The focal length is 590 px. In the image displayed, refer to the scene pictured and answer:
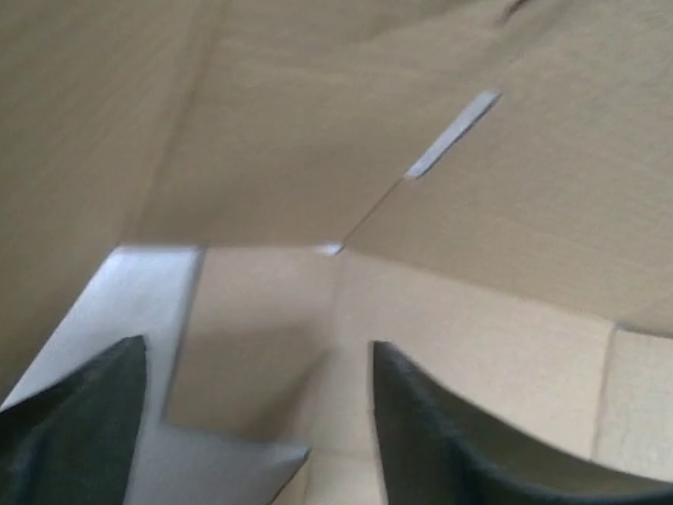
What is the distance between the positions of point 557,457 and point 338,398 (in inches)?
3.77

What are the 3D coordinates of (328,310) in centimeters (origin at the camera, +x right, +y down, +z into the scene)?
(-0.2, 1.7, 17.1)

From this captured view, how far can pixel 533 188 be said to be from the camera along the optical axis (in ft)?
0.486

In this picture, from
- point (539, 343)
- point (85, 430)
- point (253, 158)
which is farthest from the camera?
point (539, 343)

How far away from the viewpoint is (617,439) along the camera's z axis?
0.728ft

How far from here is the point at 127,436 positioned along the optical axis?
0.125 meters

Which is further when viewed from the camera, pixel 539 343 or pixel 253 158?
pixel 539 343

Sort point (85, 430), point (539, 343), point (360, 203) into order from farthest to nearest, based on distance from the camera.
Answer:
1. point (539, 343)
2. point (360, 203)
3. point (85, 430)

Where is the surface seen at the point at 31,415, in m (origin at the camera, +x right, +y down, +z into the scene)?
(-0.049, 0.026, 0.091)

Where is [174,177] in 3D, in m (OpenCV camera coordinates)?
(-0.037, -0.017, 0.131)

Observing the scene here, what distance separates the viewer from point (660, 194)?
0.485 feet

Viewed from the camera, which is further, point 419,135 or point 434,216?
point 434,216

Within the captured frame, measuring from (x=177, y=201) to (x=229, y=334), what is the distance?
4.1cm

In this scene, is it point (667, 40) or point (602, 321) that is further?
point (602, 321)

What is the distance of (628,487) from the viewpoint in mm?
63

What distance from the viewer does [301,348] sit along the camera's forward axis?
16.7cm

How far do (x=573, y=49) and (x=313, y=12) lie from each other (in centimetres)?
4.9

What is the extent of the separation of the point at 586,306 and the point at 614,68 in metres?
0.106

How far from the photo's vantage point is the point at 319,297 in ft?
0.557

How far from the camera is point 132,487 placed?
146 millimetres

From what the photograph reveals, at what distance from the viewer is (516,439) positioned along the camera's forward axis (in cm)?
8.9

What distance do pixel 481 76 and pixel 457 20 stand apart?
0.016 m

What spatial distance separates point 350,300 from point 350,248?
1.5 centimetres
